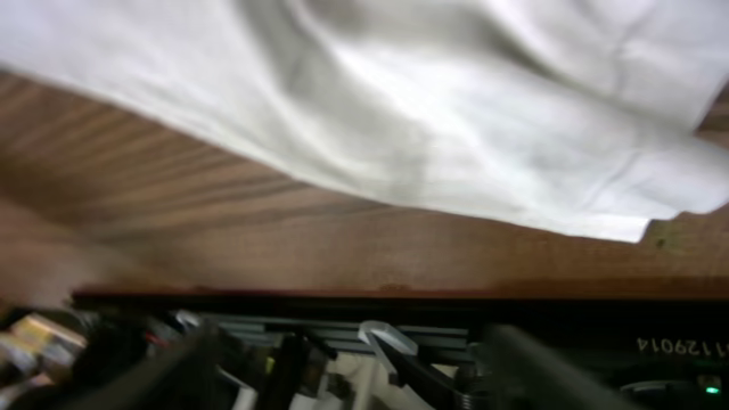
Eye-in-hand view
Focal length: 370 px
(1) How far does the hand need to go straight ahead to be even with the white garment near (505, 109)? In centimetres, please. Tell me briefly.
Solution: About 4.5 centimeters, forward only.
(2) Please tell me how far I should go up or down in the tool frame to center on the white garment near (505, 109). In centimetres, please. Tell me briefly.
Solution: About 5.0 centimeters up.
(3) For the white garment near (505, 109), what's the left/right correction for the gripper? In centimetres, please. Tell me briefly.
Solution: Close to 4.5 centimeters right.
